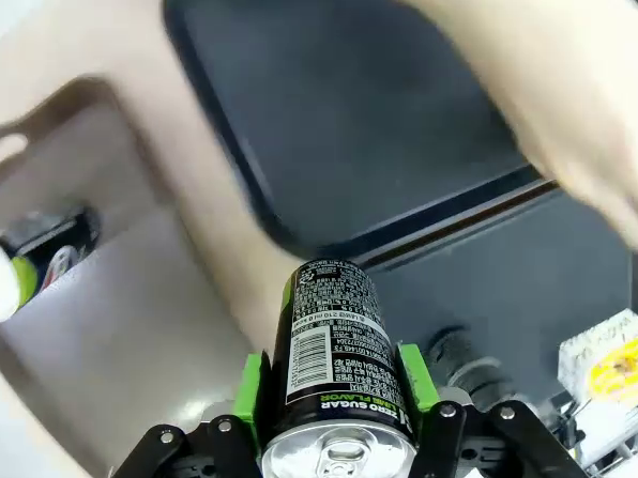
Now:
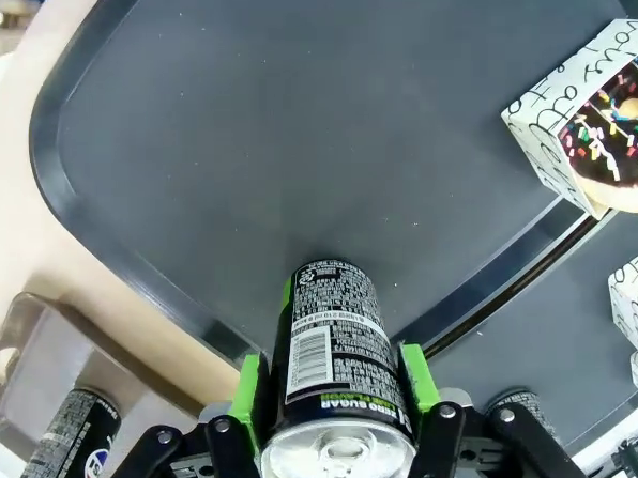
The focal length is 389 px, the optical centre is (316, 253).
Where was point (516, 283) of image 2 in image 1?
[485, 218]
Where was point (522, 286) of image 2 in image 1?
[489, 223]
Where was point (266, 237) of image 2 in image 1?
[324, 103]
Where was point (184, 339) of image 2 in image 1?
[210, 171]
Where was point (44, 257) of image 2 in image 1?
[123, 59]
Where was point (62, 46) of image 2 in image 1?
out of view
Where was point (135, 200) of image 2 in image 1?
[238, 40]
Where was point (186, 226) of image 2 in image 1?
[269, 72]
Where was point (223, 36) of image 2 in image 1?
out of view
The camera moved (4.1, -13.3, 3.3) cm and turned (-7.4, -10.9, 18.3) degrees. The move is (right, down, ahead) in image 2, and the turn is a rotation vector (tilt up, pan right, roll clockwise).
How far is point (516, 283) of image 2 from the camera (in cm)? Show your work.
Match in image 1: (485, 218)
Lens distortion: too large to triangulate
Depth: about 22.4 cm
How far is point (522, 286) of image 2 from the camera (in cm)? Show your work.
Match in image 1: (489, 223)
Lens distortion: too large to triangulate
Depth: about 22.4 cm
